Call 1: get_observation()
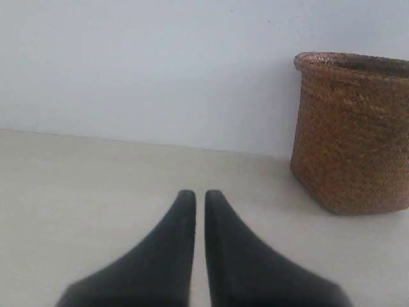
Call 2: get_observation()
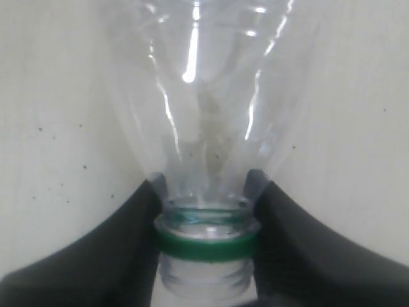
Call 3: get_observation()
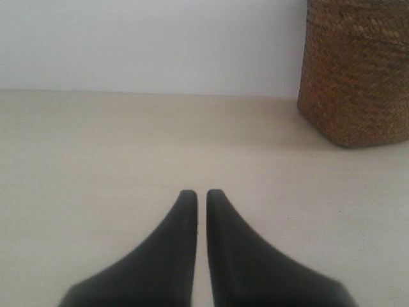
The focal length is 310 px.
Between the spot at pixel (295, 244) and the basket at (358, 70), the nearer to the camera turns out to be the spot at pixel (295, 244).
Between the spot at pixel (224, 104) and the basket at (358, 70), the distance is twenty-seven centimetres.
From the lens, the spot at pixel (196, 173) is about forty-five centimetres away.
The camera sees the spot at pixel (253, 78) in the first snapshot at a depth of sixty-one centimetres.
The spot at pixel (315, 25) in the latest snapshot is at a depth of forty-six centimetres.
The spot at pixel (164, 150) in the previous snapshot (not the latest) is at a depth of thirteen centimetres.
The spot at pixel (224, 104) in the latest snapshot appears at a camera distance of sixty-four centimetres.
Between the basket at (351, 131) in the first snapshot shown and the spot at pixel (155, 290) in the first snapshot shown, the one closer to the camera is the spot at pixel (155, 290) in the first snapshot shown.
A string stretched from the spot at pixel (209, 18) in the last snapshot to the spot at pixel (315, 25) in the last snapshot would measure twenty centimetres.
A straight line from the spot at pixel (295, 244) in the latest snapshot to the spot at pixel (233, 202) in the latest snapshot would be nine centimetres long.
